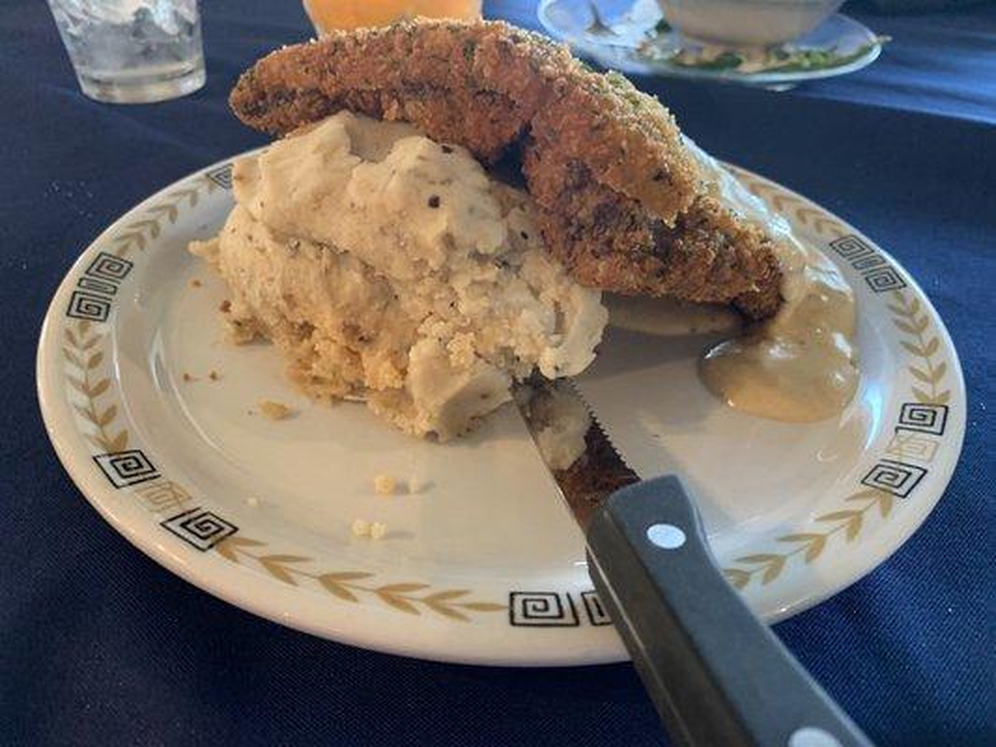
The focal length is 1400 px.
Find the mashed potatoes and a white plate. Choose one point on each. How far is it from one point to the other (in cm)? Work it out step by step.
Mashed potatoes: pixel (397, 273), depth ≈ 42.7 cm
White plate: pixel (479, 484), depth ≈ 41.0 cm
Gap across the image ≈ 6.8 cm
Depth gap = 42.7 - 41.0 = 1.7 cm
Distance = √(gap across the image² + depth gap²) = √(6.8² + 1.7²) = 7.0 cm
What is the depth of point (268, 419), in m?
0.43
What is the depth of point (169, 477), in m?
0.39
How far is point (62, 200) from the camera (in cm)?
55.7
